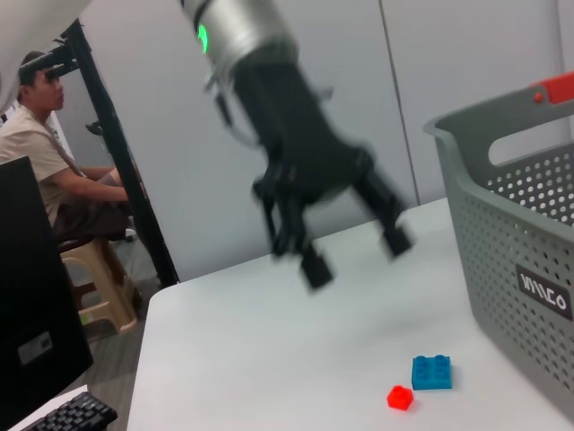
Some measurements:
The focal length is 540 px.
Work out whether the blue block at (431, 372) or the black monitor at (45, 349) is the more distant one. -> black monitor
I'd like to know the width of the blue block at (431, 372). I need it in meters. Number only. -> 0.031
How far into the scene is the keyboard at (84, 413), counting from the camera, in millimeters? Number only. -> 867
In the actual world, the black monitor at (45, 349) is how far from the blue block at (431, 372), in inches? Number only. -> 22.8
